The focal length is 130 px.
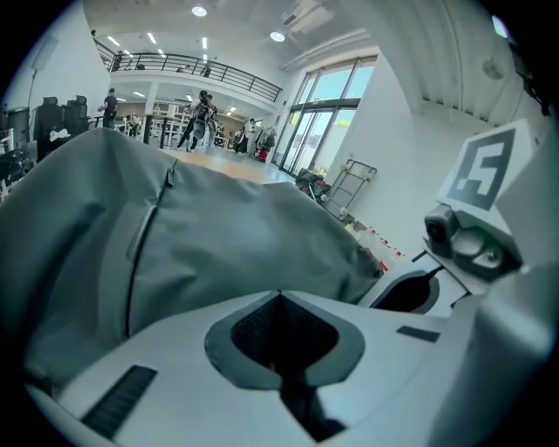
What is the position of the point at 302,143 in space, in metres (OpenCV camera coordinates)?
(0.800, -2.745, 3.983)

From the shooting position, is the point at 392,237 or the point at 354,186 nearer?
the point at 392,237

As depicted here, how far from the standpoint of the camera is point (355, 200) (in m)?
2.27

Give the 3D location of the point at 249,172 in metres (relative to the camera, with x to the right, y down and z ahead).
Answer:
(-0.159, -0.281, 0.667)

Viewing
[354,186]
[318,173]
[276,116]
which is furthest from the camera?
[276,116]

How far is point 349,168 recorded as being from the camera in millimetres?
2341

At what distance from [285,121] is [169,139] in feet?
14.35

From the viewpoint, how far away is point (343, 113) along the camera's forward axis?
2.70m

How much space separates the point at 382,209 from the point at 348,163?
1154mm

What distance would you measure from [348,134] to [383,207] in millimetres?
1770

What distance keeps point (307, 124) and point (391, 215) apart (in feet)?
13.07

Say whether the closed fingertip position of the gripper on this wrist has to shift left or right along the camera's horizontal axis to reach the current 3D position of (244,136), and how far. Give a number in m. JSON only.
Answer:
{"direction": "left", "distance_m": 1.587}

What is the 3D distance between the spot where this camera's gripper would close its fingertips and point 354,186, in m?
2.70

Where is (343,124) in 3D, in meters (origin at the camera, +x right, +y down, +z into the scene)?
(1.700, -2.642, 2.743)

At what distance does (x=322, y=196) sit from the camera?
8.515ft

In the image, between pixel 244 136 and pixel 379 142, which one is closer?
pixel 379 142

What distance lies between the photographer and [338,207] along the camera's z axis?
2.50 meters

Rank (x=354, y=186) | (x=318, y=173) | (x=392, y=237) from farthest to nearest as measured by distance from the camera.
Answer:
1. (x=318, y=173)
2. (x=354, y=186)
3. (x=392, y=237)

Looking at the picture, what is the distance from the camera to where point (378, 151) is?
1.88 metres

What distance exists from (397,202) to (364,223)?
67.8 cm

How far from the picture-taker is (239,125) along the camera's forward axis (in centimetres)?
566.5

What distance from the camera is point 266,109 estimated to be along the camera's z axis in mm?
4803

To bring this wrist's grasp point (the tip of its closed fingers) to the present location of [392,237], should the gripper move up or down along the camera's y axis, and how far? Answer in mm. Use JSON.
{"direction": "down", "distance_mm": 148}

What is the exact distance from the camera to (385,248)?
65.47 inches

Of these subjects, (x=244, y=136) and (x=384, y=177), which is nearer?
(x=384, y=177)

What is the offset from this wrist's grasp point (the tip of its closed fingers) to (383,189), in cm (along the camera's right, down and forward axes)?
(178.8, -65.1, 174.8)

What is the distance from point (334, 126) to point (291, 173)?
205.7 cm
